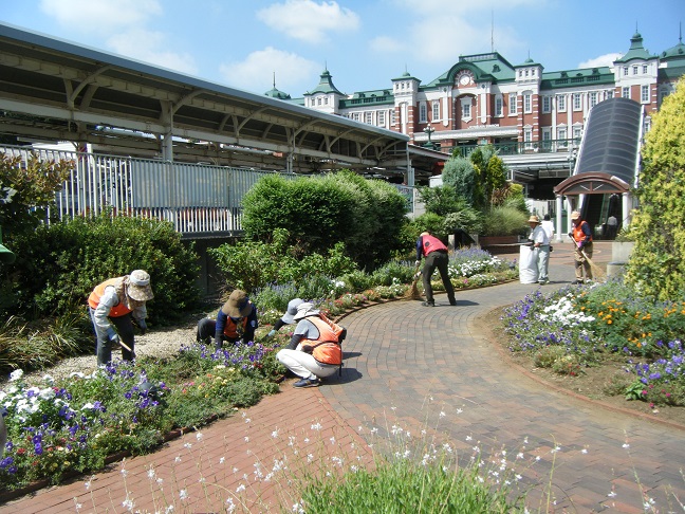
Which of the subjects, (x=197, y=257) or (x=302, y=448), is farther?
(x=197, y=257)

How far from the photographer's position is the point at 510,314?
9.62m

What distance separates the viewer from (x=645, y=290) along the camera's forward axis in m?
7.96

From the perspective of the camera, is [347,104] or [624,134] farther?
[347,104]

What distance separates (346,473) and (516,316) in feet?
21.1

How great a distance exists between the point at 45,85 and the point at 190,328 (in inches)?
299

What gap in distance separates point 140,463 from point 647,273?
6637 mm

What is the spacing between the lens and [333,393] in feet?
20.9

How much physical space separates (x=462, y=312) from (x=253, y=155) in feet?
47.2

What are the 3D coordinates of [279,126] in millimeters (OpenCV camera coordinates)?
(-2293, -4759, 22062)

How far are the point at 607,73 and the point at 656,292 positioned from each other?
67.1m

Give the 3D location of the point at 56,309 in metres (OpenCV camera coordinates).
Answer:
(-3.66, 0.67, 7.75)

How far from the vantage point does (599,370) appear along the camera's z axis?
6805 millimetres

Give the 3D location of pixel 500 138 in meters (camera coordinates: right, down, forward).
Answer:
(17.27, -12.99, 66.12)

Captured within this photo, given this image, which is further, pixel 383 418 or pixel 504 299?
pixel 504 299

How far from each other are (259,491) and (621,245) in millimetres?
11926

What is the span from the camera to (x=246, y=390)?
20.3ft

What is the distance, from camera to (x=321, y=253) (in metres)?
13.2

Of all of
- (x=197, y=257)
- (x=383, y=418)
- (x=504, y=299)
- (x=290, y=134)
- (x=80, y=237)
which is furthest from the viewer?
(x=290, y=134)

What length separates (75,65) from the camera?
41.4 ft

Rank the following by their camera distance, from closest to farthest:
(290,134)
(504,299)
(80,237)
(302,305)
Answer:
(302,305), (80,237), (504,299), (290,134)

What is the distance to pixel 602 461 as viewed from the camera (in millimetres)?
4621

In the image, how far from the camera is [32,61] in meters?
11.9
